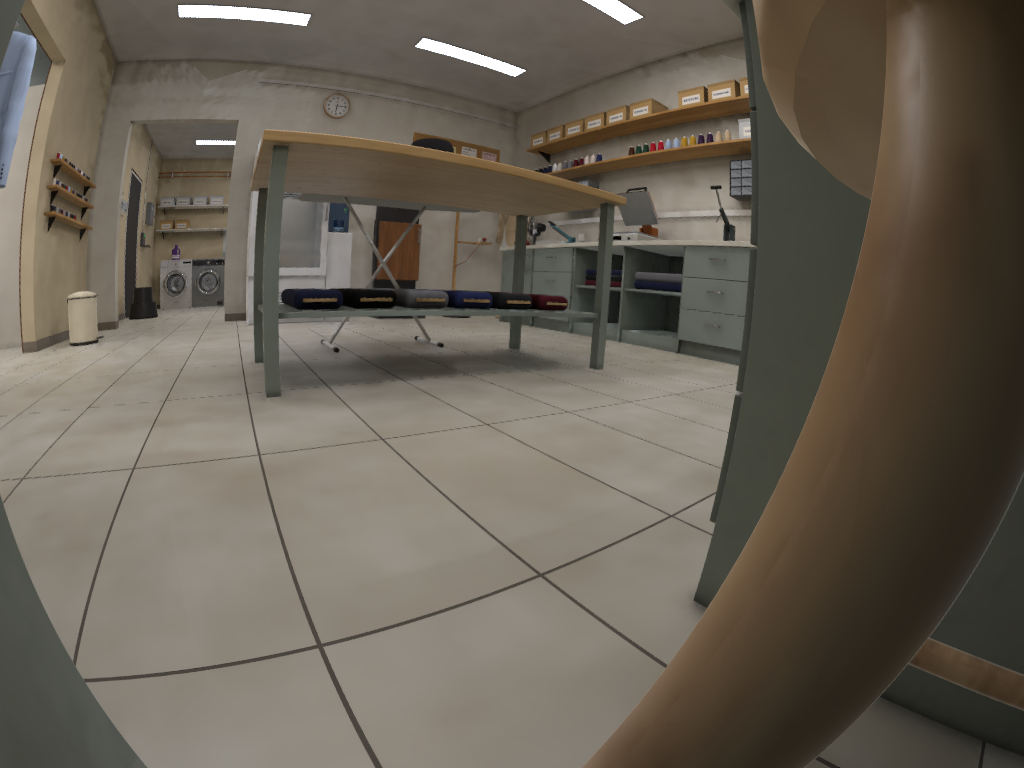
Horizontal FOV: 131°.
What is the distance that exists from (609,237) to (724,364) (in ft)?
4.11

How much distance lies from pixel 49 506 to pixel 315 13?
13.484ft

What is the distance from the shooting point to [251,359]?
1924 millimetres

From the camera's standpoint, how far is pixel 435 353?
2.36 metres

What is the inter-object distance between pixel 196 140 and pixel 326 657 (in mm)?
8023

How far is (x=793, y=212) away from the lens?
363 mm

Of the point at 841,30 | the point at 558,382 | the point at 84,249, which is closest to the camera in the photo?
the point at 841,30

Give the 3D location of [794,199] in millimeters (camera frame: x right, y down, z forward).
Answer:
(282, -184, 359)

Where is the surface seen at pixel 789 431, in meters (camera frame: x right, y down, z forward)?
(0.281, 0.048, 0.392)

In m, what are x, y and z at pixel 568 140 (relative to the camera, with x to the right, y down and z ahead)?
(0.601, -2.592, 4.266)

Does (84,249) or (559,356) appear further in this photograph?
(84,249)

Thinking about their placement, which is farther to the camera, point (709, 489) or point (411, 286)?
point (411, 286)

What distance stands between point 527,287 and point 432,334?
4.710ft

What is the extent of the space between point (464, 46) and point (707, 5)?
2298mm

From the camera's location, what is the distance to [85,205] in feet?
8.08

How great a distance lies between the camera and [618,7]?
8.591ft

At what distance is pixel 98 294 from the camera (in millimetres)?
2963

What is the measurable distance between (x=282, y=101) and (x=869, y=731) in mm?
5441

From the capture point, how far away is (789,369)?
1.276 ft

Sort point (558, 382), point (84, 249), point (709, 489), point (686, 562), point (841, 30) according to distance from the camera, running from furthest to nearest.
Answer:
point (84, 249), point (558, 382), point (709, 489), point (686, 562), point (841, 30)

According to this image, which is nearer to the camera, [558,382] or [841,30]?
[841,30]

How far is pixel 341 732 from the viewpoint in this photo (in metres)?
0.28

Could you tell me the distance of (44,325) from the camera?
6.489 ft
